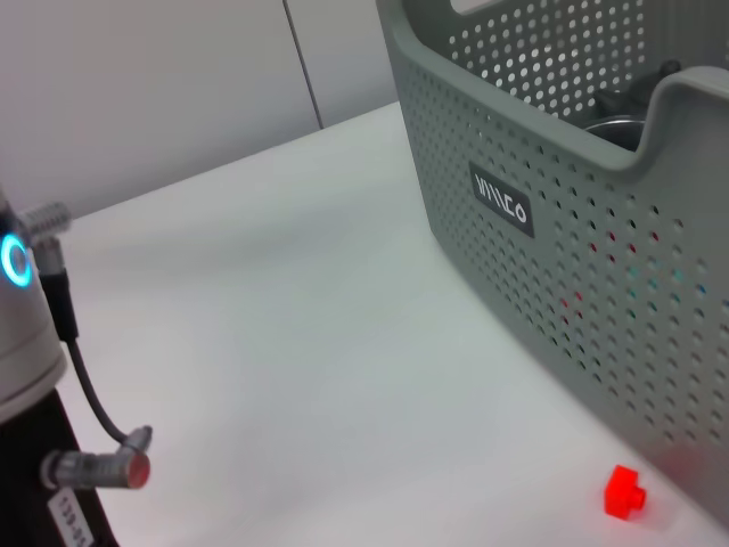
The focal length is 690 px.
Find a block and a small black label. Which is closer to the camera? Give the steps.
Block: pixel (625, 491), depth ≈ 28.7 cm
Small black label: pixel (500, 210), depth ≈ 32.1 cm
Depths: 28.7 < 32.1
Closer to the camera: block
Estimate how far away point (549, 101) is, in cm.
50.2
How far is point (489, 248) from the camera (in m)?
0.359
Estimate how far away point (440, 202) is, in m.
0.414
